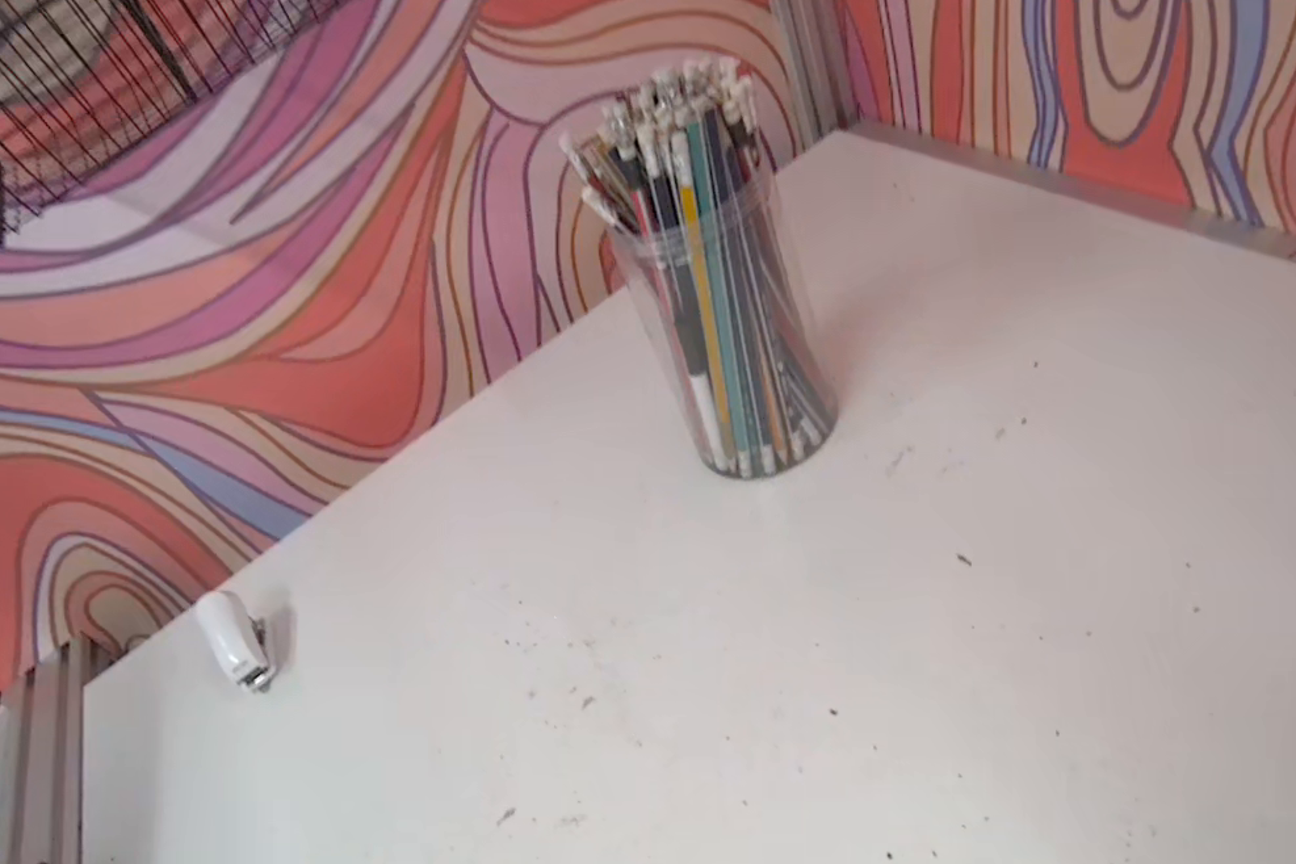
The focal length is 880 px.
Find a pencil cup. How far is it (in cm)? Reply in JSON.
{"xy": [708, 279], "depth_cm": 41.8}
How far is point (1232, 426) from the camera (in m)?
0.40
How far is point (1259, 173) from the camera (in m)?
0.48
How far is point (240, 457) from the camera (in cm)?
67.1
